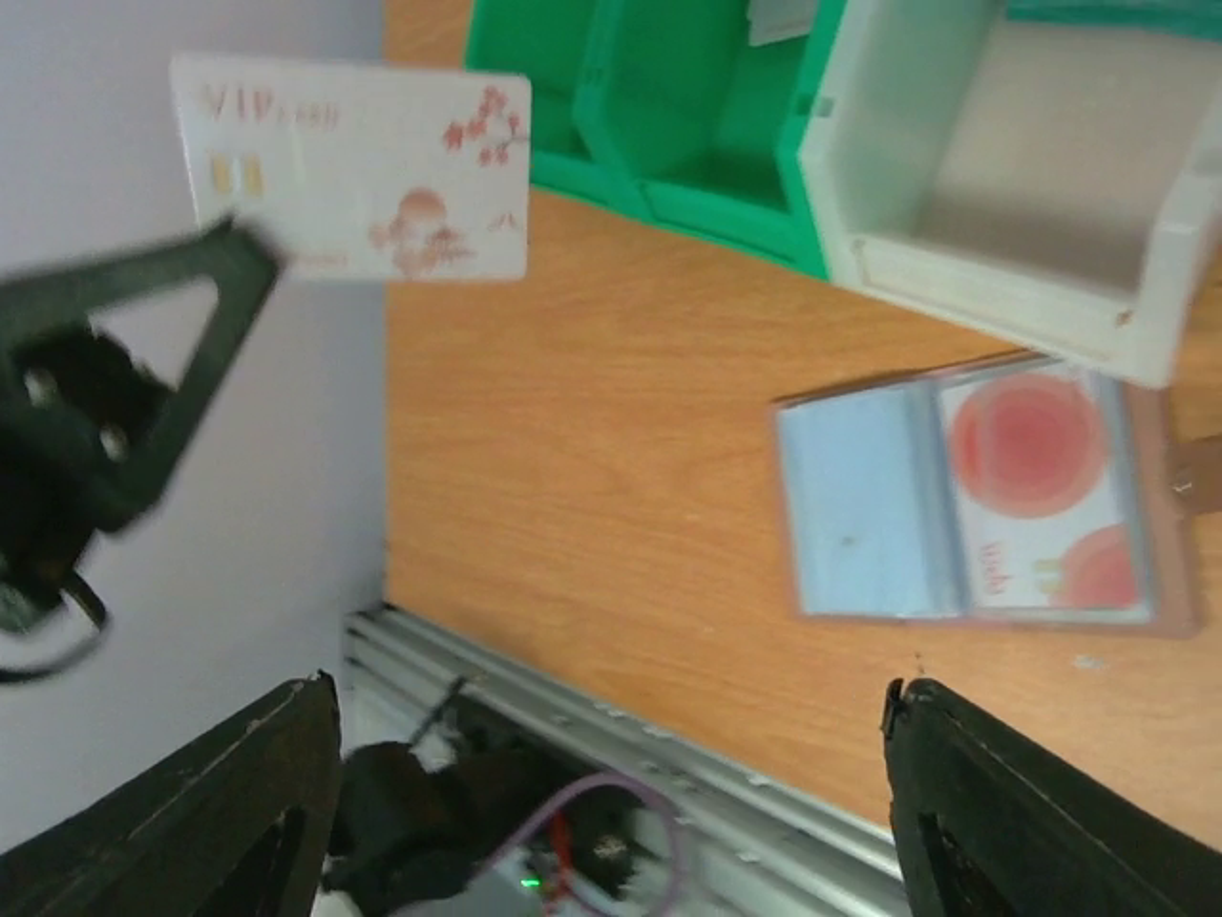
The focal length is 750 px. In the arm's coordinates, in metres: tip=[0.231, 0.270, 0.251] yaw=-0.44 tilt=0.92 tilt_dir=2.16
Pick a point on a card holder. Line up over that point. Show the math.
Card holder: at (1012, 488)
Spot straight below the gripper: (1134, 540)
Offset right in the image ≈ -0.039 m
Offset up in the image ≈ 0.016 m
Image right, in the arm's axes = (cos(yaw), sin(yaw)) = (cos(-0.44), sin(-0.44)) = (0.905, -0.426)
Image up, in the arm's axes = (-sin(yaw), cos(yaw)) = (0.426, 0.905)
Move = offset right × image right + offset up × image up = -0.039 × (0.905, -0.426) + 0.016 × (0.426, 0.905) = (-0.028, 0.031) m
Target = tip + move = (0.231, 0.270) + (-0.028, 0.031) = (0.203, 0.301) m
Length of the move = √((-0.028)² + 0.031²) = 0.042 m
Lined up to begin with (within 0.02 m)? 0.042 ≥ 0.02, so no
